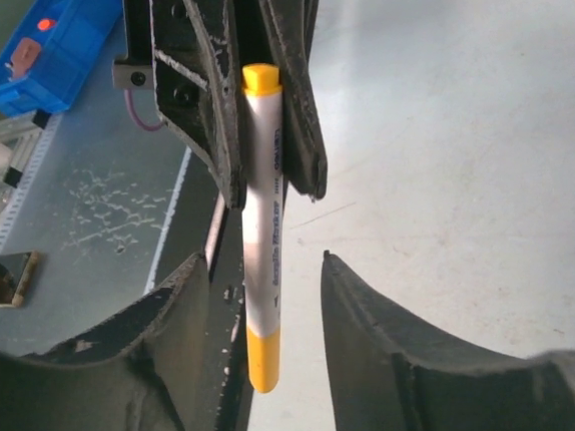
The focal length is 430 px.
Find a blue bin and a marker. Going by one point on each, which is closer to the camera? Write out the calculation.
Blue bin: at (78, 1), depth ≈ 75.9 cm
Marker: at (260, 74), depth ≈ 11.8 cm
Comparison: 11.8 < 75.9
Closer to the camera: marker
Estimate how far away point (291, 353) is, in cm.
35.9
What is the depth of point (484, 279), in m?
0.311
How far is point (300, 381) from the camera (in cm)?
34.4
